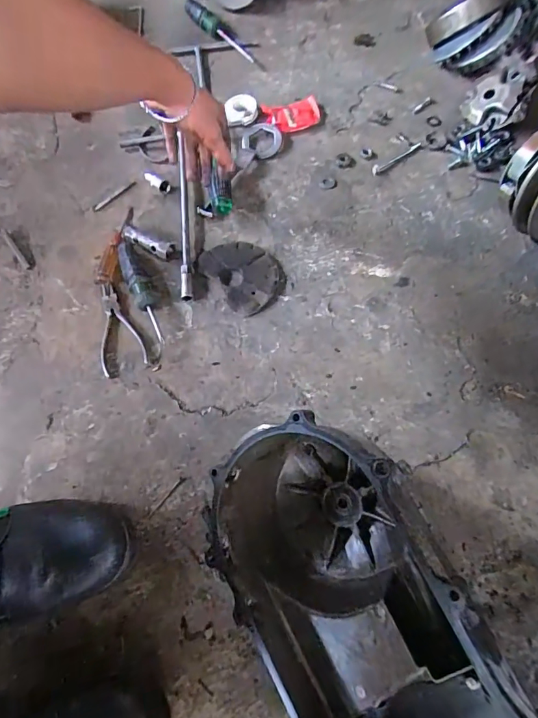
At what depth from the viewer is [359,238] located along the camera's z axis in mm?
599

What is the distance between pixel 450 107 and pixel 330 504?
2.065ft

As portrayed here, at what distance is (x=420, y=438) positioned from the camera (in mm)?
481

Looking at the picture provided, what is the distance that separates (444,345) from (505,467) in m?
0.151

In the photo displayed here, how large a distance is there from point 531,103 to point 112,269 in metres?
0.628

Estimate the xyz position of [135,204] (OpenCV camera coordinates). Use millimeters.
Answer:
(-195, -225, 639)

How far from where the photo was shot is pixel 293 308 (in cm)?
55.4

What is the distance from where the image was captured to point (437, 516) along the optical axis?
443mm

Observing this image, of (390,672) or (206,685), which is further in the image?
(206,685)

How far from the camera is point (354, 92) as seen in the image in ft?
2.346

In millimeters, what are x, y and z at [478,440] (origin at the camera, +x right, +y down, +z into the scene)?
(228, 89, 477)

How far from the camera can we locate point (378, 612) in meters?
0.346

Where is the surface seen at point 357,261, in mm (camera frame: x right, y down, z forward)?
(119, -130, 587)

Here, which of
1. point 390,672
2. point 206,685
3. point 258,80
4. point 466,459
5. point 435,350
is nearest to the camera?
point 390,672

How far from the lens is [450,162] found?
0.641 meters

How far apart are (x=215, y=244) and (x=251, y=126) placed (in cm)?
22.1

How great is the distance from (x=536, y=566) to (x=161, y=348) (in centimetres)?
45.8

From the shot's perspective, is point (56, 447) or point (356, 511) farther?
point (56, 447)

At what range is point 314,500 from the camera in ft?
1.449

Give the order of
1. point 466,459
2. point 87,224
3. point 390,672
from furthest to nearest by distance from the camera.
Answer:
point 87,224
point 466,459
point 390,672

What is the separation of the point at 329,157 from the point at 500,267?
293 mm

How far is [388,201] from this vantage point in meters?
0.621

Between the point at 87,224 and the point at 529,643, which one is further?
the point at 87,224
